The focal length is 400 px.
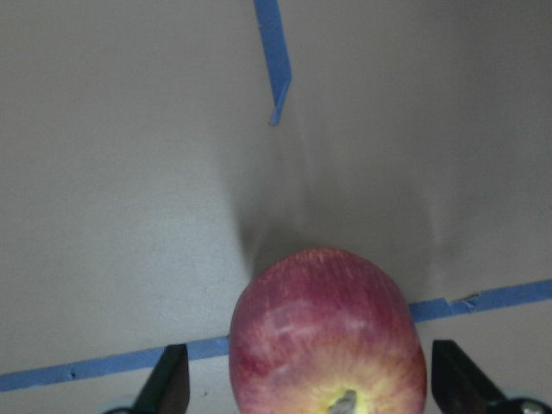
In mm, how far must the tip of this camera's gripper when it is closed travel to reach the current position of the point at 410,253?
65

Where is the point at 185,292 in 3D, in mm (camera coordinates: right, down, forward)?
(-45, 42, 196)

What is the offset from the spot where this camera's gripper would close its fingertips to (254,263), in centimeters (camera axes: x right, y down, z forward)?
(-2.3, -3.1, 3.0)

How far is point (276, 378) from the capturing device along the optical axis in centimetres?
12.9

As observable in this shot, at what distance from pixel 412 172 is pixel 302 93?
6.0 centimetres

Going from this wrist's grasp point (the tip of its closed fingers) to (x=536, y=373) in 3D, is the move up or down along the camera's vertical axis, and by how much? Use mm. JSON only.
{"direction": "down", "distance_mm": 21}

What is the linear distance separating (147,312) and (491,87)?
7.42 inches

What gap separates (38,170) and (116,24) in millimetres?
78

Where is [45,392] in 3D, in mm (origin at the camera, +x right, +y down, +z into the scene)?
(-124, 99, 213)

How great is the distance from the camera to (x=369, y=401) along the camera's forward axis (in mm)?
128

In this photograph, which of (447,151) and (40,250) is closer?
(447,151)

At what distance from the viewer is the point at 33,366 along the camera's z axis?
0.210 metres

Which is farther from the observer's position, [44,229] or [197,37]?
[44,229]

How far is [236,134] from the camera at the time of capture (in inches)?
7.11

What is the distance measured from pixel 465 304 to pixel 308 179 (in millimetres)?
93

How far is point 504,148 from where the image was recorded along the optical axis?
0.172 m

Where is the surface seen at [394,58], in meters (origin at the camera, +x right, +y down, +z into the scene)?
(0.049, -0.063, 0.170)

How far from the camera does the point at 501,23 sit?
164 millimetres

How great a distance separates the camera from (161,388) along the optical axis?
11.6 cm

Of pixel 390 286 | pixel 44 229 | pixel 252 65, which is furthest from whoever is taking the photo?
pixel 44 229

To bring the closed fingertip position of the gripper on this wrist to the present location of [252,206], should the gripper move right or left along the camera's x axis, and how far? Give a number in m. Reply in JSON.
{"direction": "left", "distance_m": 0.024}

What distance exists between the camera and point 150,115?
0.597 feet

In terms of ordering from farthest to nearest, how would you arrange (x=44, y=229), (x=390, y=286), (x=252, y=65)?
1. (x=44, y=229)
2. (x=252, y=65)
3. (x=390, y=286)

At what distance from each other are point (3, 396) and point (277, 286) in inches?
7.11

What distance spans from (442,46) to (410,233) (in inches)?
3.19

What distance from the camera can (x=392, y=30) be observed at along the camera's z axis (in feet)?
0.551

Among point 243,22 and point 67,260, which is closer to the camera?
point 243,22
